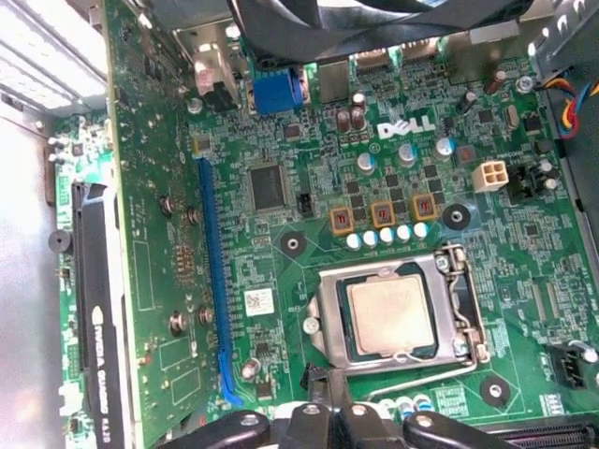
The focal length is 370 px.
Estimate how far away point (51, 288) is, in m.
0.188
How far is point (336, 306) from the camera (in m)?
0.165
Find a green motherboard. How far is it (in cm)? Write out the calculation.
Position in the image: (285, 172)
Edges: (63, 227), (568, 194)
Apparent size = √((568 − 63)² + (227 − 194)²) = 506 px
True size ≈ 24.8 cm
Depth = focal length × true size / apparent size = 370 × 24.8 / 506 = 18.1 cm
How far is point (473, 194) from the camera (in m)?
0.171
